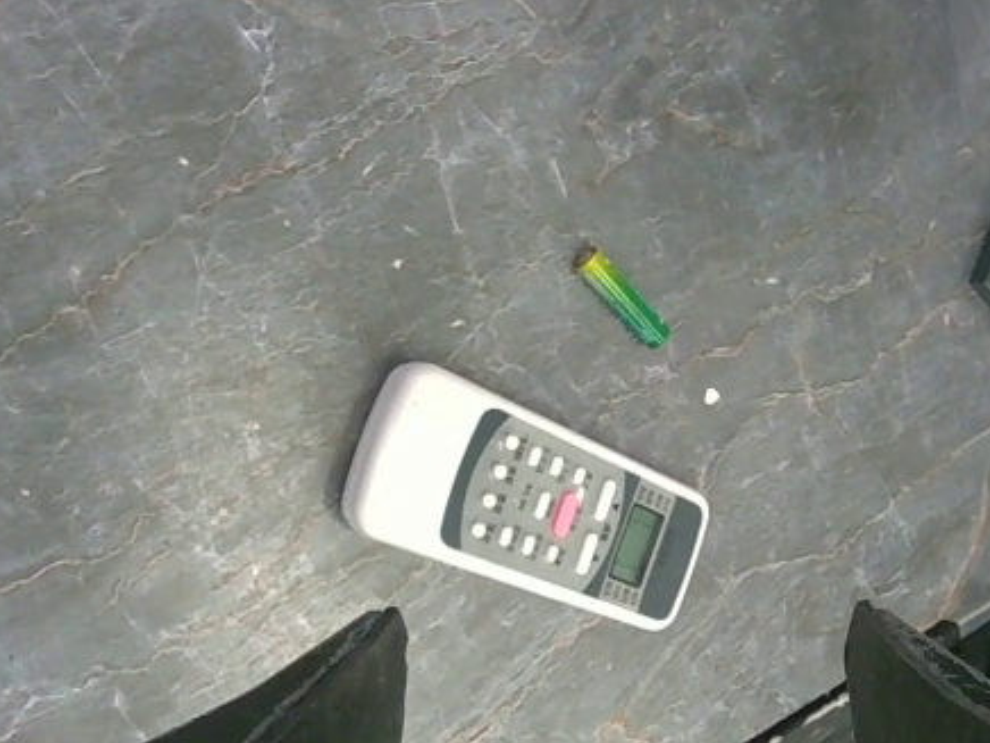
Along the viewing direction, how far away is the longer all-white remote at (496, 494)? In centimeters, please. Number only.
30.3
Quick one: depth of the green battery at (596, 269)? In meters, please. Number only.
0.326
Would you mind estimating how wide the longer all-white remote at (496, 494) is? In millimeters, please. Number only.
52
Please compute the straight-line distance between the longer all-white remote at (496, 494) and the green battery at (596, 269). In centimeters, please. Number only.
8.4
